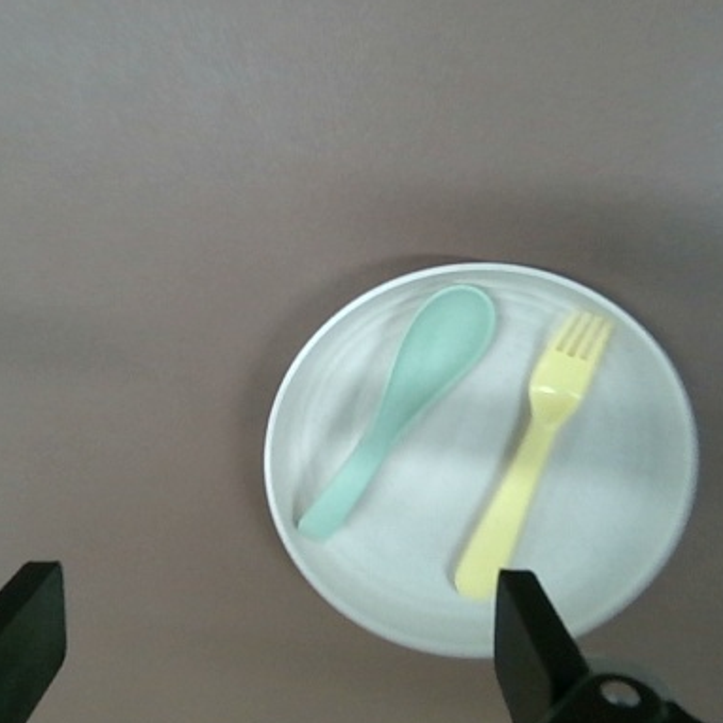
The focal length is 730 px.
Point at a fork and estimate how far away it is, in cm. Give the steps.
Position in the image: (561, 376)
Edge pixels: (463, 593), (590, 313)
Size in pixels = √((590 − 463)² + (593 − 313)²) = 307 px
Actual size ≈ 15.9 cm
Depth = focal length × actual size ÷ size in pixels = 730 × 15.9 ÷ 307 = 37.8 cm
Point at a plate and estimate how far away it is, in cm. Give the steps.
Position in the image: (612, 503)
Edge pixels: (265, 459), (695, 459)
Size in pixels = 695 − 265 = 430 px
Actual size ≈ 20.6 cm
Depth = focal length × actual size ÷ size in pixels = 730 × 20.6 ÷ 430 = 35.0 cm
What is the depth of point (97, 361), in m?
0.375
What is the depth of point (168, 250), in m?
0.358
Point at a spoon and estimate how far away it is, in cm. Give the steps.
Position in the image: (448, 335)
Edge pixels: (298, 523), (482, 293)
Size in pixels = √((482 − 298)² + (523 − 293)²) = 295 px
Actual size ≈ 14.6 cm
Depth = focal length × actual size ÷ size in pixels = 730 × 14.6 ÷ 295 = 36.1 cm
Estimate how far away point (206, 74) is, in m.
0.336
